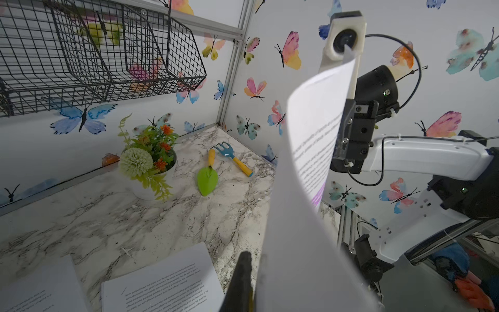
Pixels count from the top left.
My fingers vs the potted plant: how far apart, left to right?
9.3 in to the left
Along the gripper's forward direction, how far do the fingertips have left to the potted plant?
11.5 in
